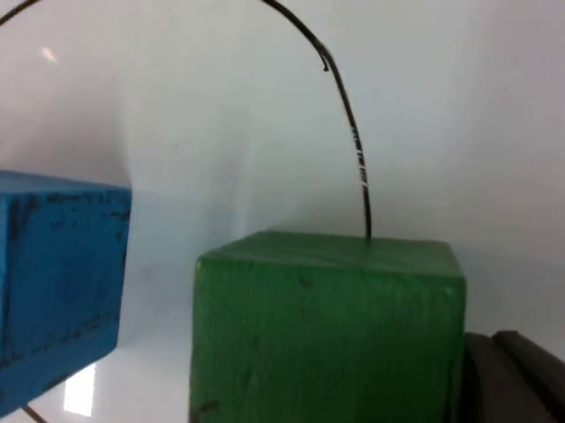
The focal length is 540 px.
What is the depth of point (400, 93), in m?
0.141
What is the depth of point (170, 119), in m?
0.156
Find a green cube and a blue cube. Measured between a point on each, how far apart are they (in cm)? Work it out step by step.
Green cube: at (320, 328), depth ≈ 10.4 cm
Blue cube: at (64, 228), depth ≈ 13.0 cm
Gap across the image ≈ 6.3 cm
Depth gap = 13.0 - 10.4 = 2.6 cm
Straight-line distance = √(gap across the image² + depth gap²) = √(6.3² + 2.6²) = 6.8 cm
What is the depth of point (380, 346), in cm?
10.2
